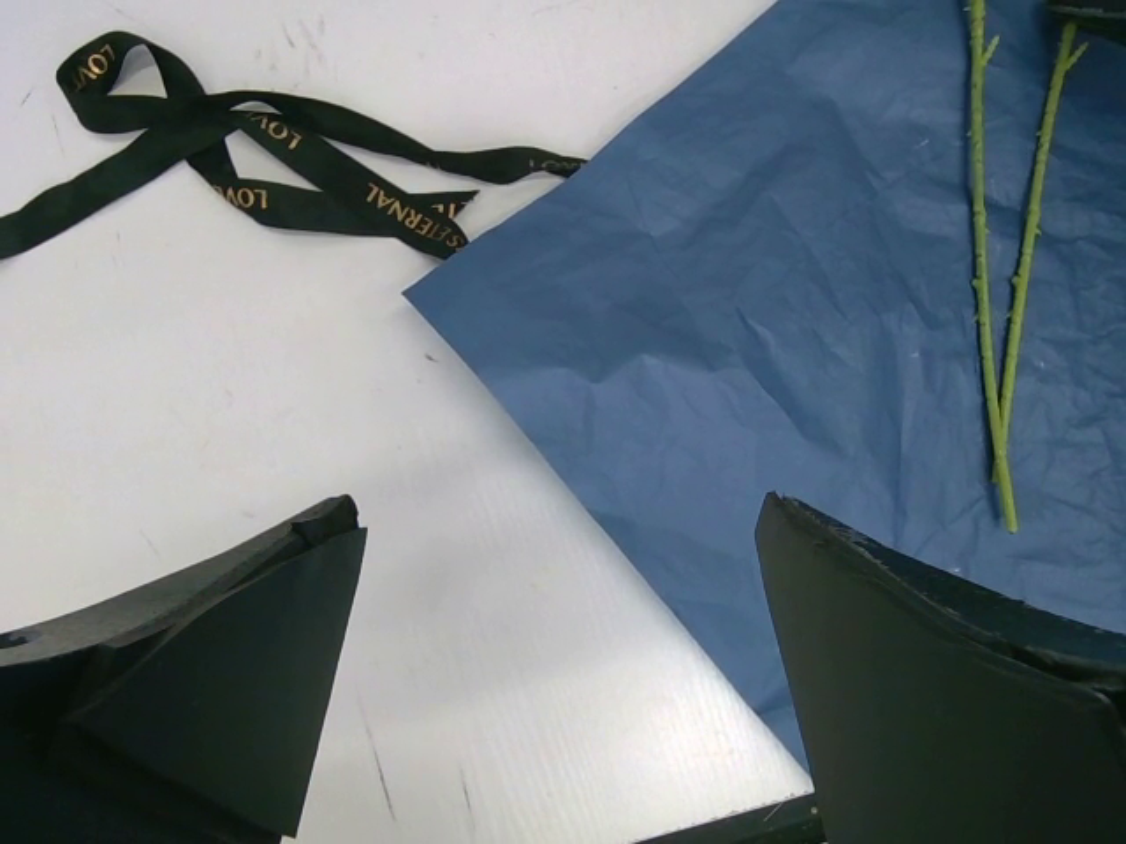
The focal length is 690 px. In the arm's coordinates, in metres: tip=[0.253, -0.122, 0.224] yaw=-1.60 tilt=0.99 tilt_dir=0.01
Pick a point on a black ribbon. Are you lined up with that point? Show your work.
Black ribbon: pixel (185, 123)
Where the gripper would land, going straight down: (586, 506)
Error right in the picture: about -0.225 m
Error up in the picture: about 0.213 m
Picture right, in the arm's axes = (cos(yaw), sin(yaw)) = (cos(-1.60), sin(-1.60)) = (-0.029, -1.000)
Picture up, in the arm's axes = (-sin(yaw), cos(yaw)) = (1.000, -0.029)
Move = error right * picture right + error up * picture up = -0.225 * (-0.029, -1.000) + 0.213 * (1.000, -0.029) = (0.220, 0.219) m
New position = tip + move = (0.253, -0.122) + (0.220, 0.219) = (0.473, 0.097) m
Length of the move = sqrt(0.220^2 + 0.219^2) = 0.310 m
Lined up (within 0.02 m)? 0.310 >= 0.02, so no
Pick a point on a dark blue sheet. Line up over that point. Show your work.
Dark blue sheet: pixel (729, 317)
Where the gripper would land, going straight down: (586, 506)
Error right in the picture: about 0.074 m
Error up in the picture: about 0.098 m
Picture right, in the arm's axes = (cos(yaw), sin(yaw)) = (cos(-1.60), sin(-1.60)) = (-0.029, -1.000)
Picture up, in the arm's axes = (-sin(yaw), cos(yaw)) = (1.000, -0.029)
Move = error right * picture right + error up * picture up = 0.074 * (-0.029, -1.000) + 0.098 * (1.000, -0.029) = (0.096, -0.077) m
New position = tip + move = (0.253, -0.122) + (0.096, -0.077) = (0.349, -0.199) m
Length of the move = sqrt(0.096^2 + (-0.077)^2) = 0.123 m
Lined up to begin with (within 0.02 m)? 0.123 >= 0.02, so no
